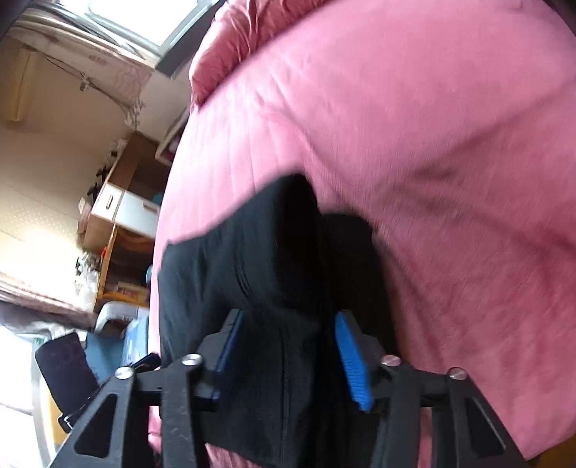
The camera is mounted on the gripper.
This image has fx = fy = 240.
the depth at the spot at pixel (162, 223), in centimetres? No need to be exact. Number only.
56

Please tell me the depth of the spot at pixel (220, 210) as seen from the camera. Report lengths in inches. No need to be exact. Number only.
14

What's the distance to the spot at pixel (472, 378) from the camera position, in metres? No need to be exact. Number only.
0.09

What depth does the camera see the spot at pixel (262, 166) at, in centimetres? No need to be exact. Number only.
31

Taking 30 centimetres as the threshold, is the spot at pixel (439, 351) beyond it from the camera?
no

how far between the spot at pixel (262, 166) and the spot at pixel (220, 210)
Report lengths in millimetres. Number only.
94

